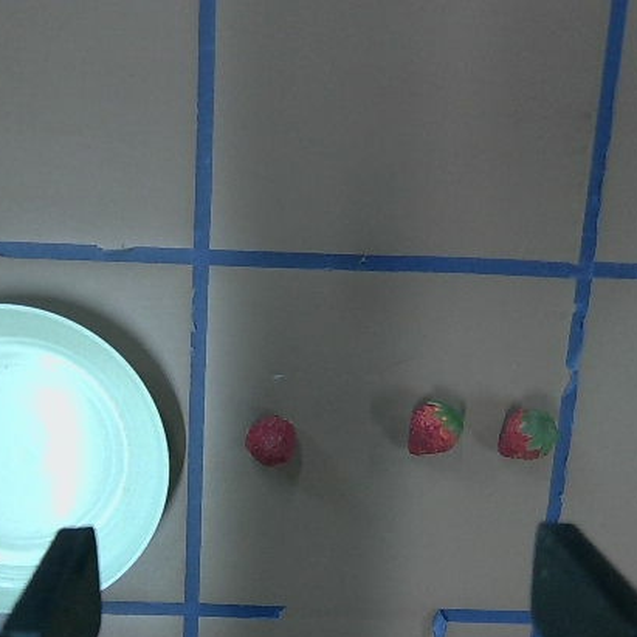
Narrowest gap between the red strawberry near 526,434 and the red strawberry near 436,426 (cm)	2.9 cm
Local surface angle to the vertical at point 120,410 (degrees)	70°
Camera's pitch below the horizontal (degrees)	81°
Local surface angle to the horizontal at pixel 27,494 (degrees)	1°
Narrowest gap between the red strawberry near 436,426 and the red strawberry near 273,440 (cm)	6.9 cm
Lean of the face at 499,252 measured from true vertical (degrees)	90°
